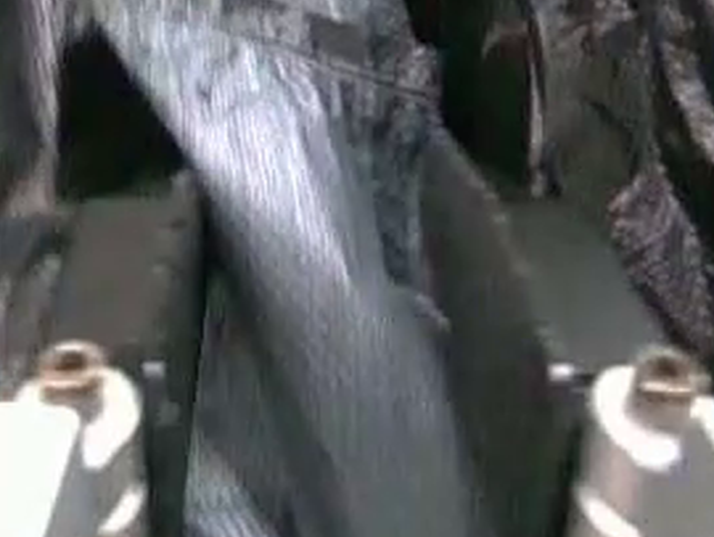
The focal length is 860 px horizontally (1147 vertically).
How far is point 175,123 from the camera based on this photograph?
4.26 inches

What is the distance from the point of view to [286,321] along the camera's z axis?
0.108 m

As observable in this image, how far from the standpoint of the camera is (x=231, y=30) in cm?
11.2

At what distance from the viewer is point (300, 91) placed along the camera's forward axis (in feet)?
0.373

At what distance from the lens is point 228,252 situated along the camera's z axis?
10.8cm
